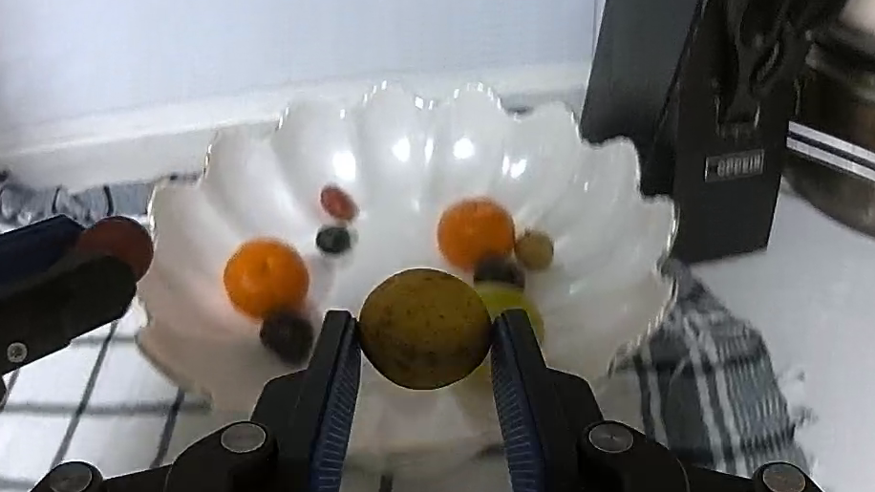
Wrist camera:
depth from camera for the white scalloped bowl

15.8 inches

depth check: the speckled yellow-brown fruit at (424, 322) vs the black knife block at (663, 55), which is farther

The black knife block

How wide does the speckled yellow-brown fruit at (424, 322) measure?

1.0 inches

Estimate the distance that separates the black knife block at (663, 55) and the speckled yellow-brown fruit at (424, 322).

9.3 inches

